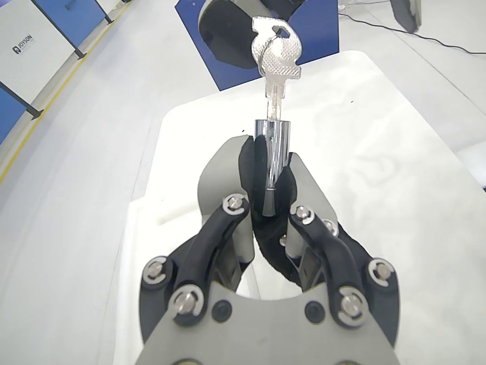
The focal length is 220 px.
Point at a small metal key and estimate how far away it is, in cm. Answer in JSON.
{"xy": [276, 53], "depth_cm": 11.7}
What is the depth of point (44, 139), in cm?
207.2
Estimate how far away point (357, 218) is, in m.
0.334
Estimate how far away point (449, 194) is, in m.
0.318
